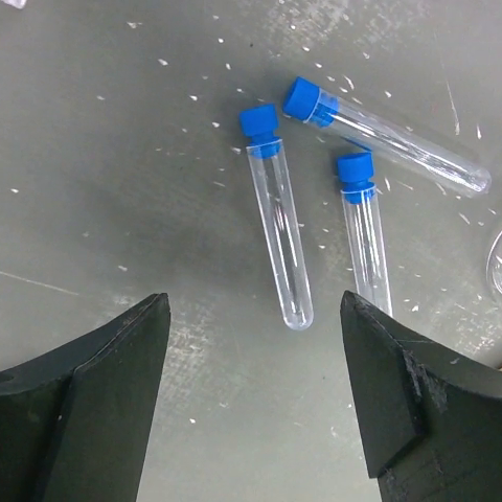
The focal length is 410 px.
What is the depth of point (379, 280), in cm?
17.2
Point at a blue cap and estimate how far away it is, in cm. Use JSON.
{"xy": [356, 166], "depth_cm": 14.7}
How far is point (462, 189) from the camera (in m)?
0.163
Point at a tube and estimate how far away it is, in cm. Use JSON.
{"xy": [310, 104], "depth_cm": 13.9}
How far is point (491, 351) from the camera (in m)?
0.188
